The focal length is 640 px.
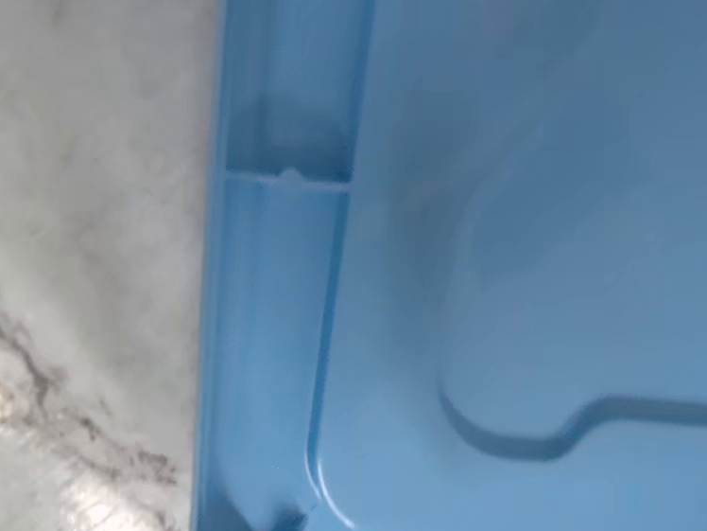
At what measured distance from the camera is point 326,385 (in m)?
0.116

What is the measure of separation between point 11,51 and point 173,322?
48mm

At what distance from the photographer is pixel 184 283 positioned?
0.367 ft

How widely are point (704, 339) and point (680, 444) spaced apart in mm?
21

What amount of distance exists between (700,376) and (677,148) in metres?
0.042

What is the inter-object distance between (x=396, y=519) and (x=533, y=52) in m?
0.082

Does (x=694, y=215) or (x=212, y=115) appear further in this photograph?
(x=694, y=215)

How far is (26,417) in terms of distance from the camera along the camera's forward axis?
11.0 cm

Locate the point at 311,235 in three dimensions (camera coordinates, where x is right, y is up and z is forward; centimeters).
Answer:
(-0.8, 0.4, 10.9)

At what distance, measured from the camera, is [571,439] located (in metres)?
0.130

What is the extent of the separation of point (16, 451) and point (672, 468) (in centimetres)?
13.2

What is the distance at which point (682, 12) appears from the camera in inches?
4.53

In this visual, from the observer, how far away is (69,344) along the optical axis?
10.9 cm

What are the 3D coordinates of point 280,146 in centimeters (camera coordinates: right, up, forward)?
(-1.2, 1.7, 10.4)

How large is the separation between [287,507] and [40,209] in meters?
0.070

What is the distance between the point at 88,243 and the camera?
10.7cm

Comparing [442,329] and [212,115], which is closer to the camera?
[212,115]

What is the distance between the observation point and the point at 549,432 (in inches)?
5.05

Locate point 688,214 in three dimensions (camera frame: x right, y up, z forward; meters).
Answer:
(0.058, 0.007, 0.124)

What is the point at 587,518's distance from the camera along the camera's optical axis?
13.5 cm
